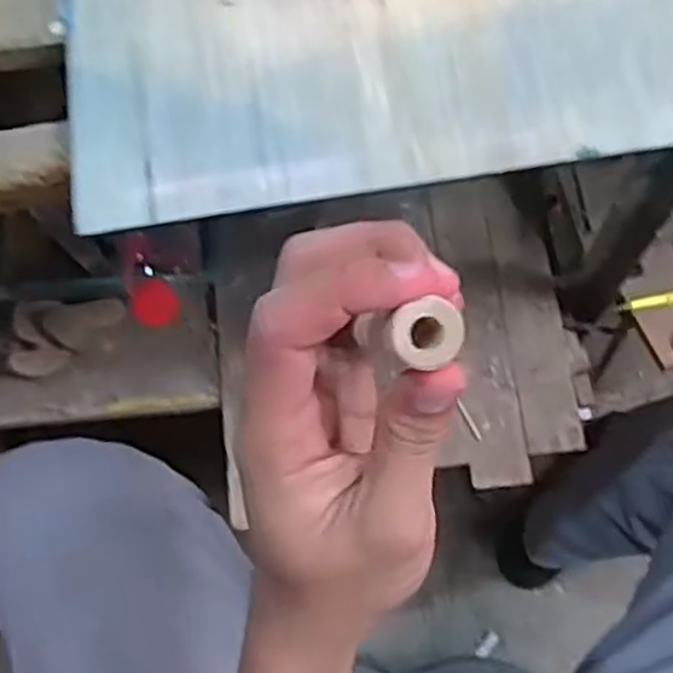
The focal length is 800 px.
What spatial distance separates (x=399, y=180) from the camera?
0.384 meters

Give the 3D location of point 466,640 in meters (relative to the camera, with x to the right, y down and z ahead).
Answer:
(0.154, 0.355, 0.909)

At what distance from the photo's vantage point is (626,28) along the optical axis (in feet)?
1.309

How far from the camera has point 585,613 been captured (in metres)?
0.892

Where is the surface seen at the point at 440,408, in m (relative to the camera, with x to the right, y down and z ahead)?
(0.028, 0.020, 0.211)

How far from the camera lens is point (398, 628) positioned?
0.923 metres

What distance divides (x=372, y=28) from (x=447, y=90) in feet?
0.170

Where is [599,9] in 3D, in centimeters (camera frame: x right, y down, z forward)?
(13.6, -16.6, 40.5)

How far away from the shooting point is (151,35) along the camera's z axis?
0.420 m

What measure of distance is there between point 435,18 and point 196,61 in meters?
0.124

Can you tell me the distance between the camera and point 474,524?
96.0 cm

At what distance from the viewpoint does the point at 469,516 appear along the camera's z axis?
3.164ft

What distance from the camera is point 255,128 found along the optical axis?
400 millimetres

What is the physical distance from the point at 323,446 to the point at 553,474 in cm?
67.1

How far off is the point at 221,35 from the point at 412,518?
29.2 cm

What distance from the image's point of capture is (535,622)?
35.59 inches
